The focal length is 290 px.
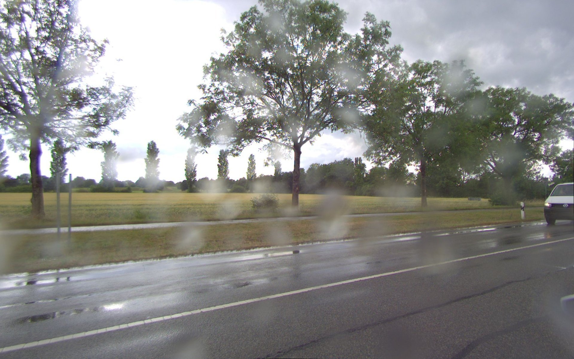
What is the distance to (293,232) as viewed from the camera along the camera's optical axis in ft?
35.4

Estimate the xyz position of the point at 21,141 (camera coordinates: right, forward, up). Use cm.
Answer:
(-1283, 1408, 185)

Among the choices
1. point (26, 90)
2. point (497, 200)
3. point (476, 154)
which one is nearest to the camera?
point (26, 90)

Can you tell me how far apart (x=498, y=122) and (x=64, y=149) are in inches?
1454

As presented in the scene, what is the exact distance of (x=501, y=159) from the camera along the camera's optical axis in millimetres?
33319

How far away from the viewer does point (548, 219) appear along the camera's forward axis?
45.8 feet

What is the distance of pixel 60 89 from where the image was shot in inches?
426

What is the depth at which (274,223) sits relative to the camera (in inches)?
498

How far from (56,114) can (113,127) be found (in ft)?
9.44

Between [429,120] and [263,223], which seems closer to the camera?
[263,223]

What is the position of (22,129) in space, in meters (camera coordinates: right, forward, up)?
(-10.95, 12.08, 2.08)

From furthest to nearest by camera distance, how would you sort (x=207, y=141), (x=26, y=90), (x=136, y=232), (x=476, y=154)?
1. (x=476, y=154)
2. (x=207, y=141)
3. (x=26, y=90)
4. (x=136, y=232)

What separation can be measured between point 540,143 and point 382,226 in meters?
33.5

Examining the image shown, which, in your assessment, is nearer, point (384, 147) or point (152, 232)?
point (152, 232)

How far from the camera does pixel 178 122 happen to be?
15.0m

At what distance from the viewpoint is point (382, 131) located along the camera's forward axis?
51.2ft

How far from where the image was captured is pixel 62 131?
1420 cm

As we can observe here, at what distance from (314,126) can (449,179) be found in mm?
75155

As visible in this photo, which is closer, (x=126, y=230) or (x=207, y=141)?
(x=126, y=230)

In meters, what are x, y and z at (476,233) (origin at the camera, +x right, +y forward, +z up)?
(6.10, 9.57, -1.62)

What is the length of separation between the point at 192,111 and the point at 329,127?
37.5 ft

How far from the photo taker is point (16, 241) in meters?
8.23

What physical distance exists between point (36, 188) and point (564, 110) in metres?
40.9
